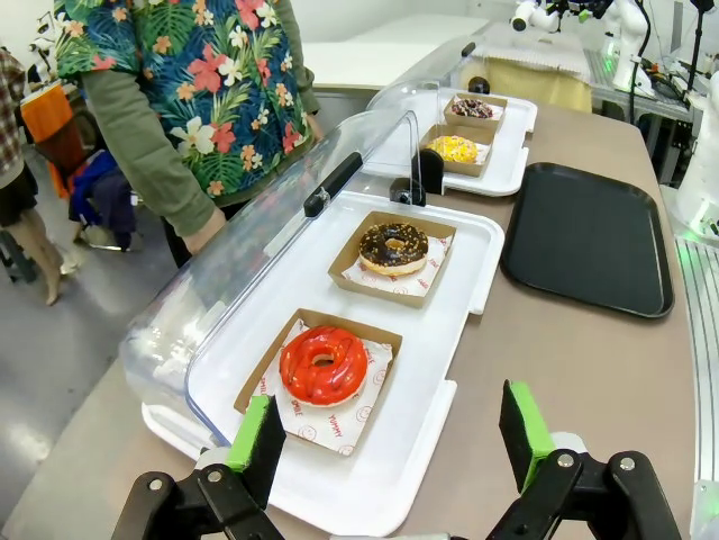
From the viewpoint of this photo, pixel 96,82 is 46.2 cm away.
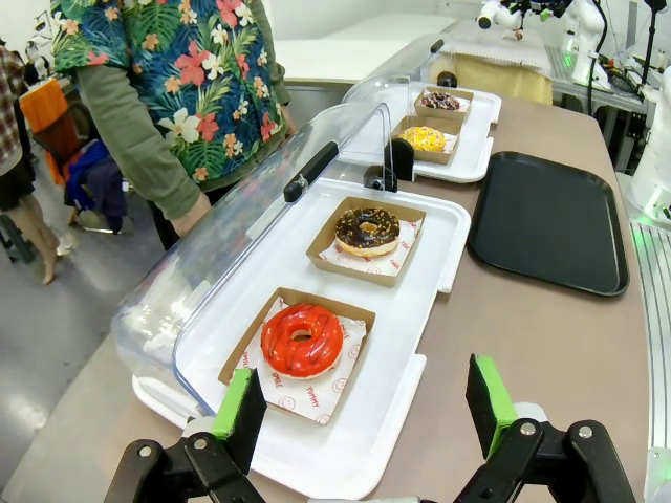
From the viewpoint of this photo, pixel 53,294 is 176.5 cm away.
